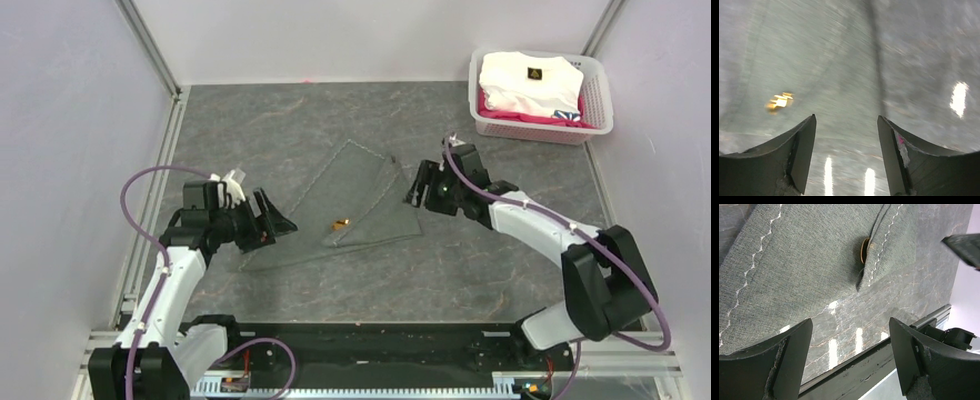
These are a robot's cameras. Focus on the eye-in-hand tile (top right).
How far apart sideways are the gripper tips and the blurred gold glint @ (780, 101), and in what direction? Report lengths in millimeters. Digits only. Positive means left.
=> 129
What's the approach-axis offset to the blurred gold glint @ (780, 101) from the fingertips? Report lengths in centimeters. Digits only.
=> 11.5
